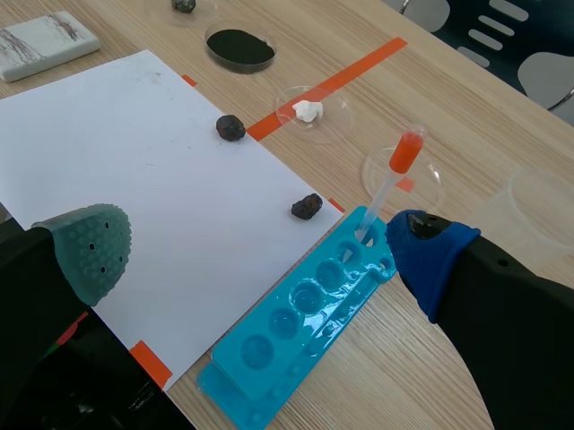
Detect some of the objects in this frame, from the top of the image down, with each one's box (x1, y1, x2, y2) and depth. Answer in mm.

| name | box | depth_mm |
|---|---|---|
| dark blue chair | [432, 0, 574, 94] | 1072 |
| clear petri dish | [204, 20, 277, 74] | 430 |
| dish of black powder | [206, 29, 275, 64] | 439 |
| white paper sheet | [0, 51, 341, 389] | 311 |
| clear petri dish | [275, 86, 353, 144] | 414 |
| dark rock | [216, 115, 246, 141] | 350 |
| plastic dropper pipette | [355, 124, 427, 243] | 178 |
| clear petri dish | [361, 147, 445, 215] | 391 |
| clear plastic cup | [465, 168, 574, 271] | 403 |
| dark rock | [291, 194, 323, 220] | 324 |
| blue plastic tube rack | [198, 207, 396, 430] | 206 |

